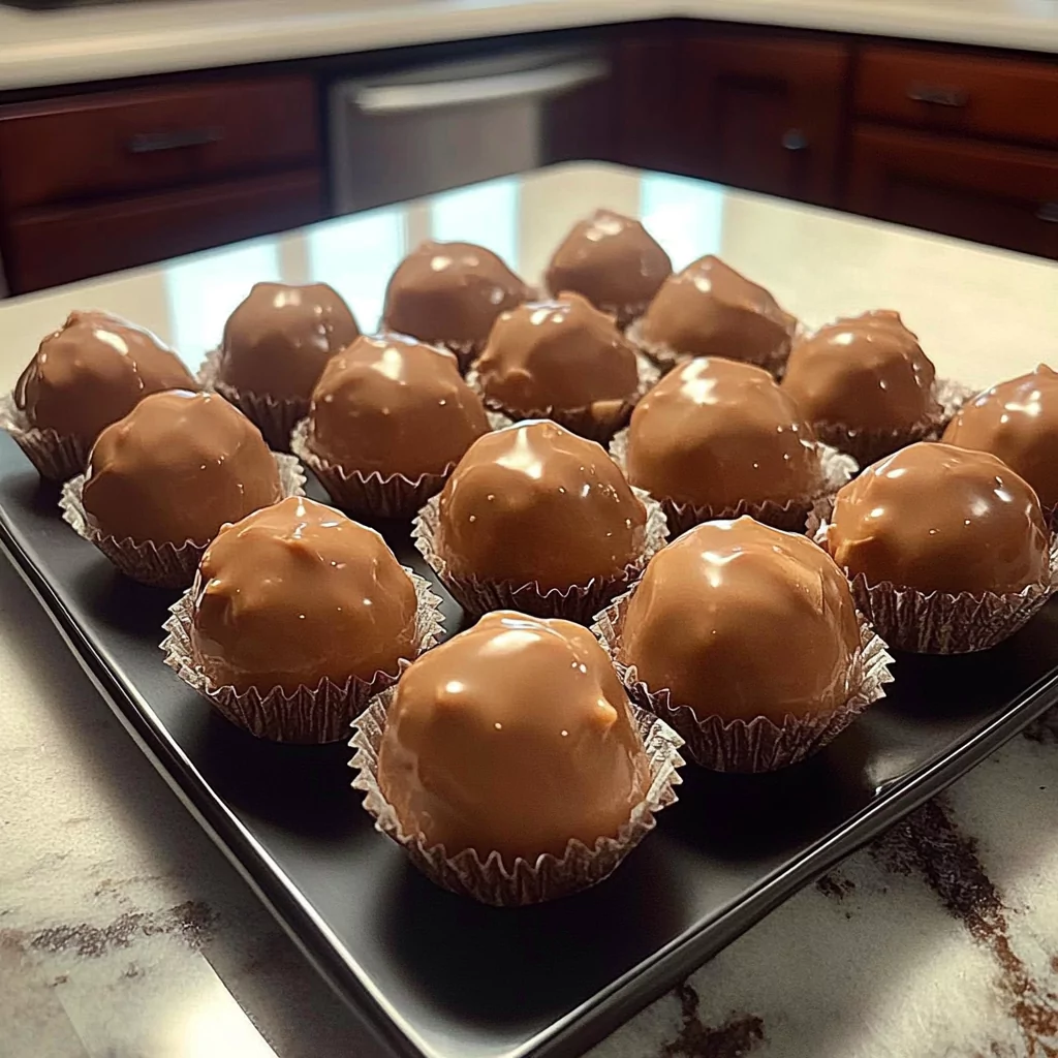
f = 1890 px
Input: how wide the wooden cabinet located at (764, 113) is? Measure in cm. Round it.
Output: Best guess: 39 centimeters.
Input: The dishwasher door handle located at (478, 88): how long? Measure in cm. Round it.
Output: Probably 49 centimeters.
